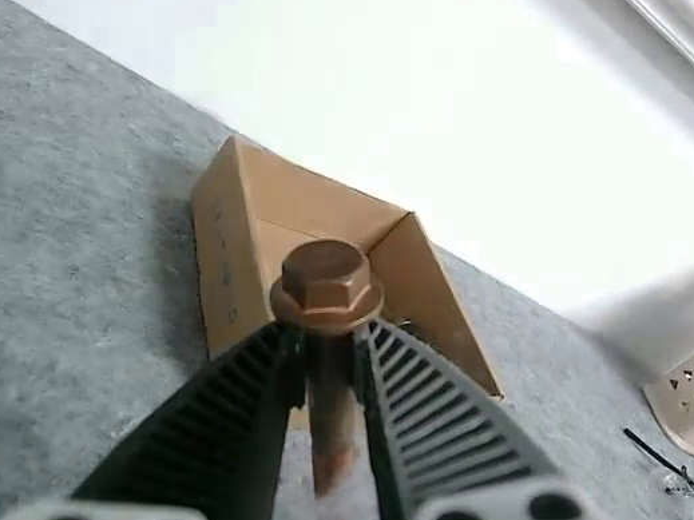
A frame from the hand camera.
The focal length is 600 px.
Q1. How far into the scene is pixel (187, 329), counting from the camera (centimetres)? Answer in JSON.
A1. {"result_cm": 29.1}

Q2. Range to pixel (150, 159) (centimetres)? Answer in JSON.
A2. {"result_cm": 36.8}

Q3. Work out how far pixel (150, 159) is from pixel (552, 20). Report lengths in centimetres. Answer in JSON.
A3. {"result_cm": 29.7}

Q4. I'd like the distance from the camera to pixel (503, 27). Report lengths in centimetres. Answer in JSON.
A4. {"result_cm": 43.2}

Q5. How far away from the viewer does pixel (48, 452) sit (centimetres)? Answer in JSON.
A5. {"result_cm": 21.3}

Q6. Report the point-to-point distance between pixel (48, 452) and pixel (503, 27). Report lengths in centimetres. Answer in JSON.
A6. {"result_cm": 38.7}

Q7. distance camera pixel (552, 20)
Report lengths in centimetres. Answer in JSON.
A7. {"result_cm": 43.1}

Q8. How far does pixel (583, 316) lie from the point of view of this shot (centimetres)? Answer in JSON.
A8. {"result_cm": 61.9}

